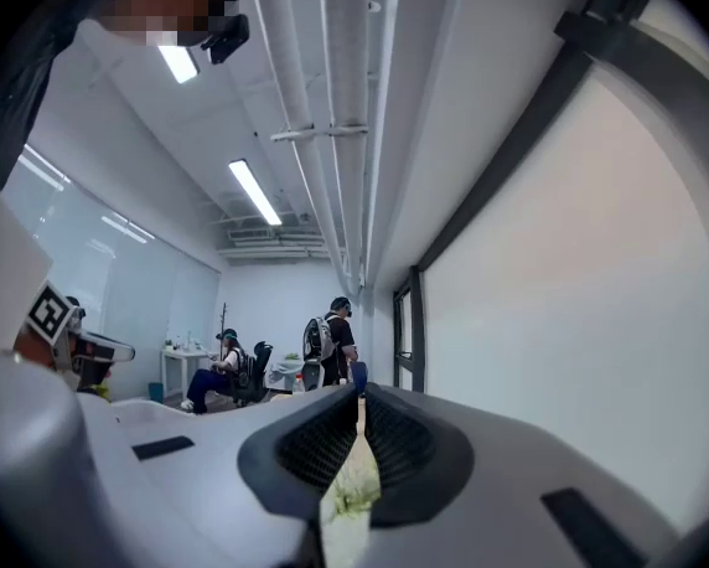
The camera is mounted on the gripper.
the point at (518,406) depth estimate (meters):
0.4
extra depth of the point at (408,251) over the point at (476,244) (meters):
0.5
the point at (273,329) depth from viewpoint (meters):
3.4
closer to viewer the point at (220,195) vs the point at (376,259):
point at (376,259)
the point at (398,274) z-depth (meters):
1.8
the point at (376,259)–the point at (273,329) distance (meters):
2.5
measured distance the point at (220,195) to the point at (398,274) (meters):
3.2
